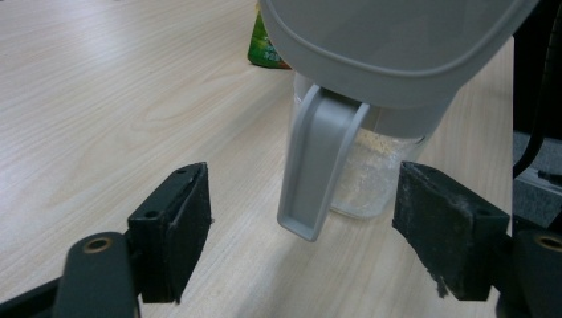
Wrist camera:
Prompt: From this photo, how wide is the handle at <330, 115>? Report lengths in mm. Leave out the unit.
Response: 22

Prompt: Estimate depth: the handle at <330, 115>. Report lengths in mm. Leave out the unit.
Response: 104

